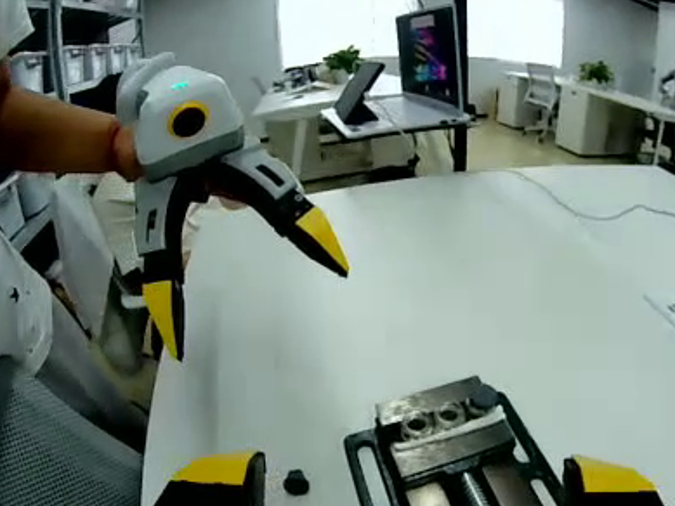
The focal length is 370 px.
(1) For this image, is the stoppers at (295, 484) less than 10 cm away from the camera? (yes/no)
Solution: no
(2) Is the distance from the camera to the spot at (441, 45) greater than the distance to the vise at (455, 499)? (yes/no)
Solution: yes
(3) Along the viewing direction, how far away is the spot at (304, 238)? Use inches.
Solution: 9.5 in
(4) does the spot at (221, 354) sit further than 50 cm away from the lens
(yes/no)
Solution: no
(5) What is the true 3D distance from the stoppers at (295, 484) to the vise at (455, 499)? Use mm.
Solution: 110 mm
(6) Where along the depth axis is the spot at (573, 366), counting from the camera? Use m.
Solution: 0.274 m
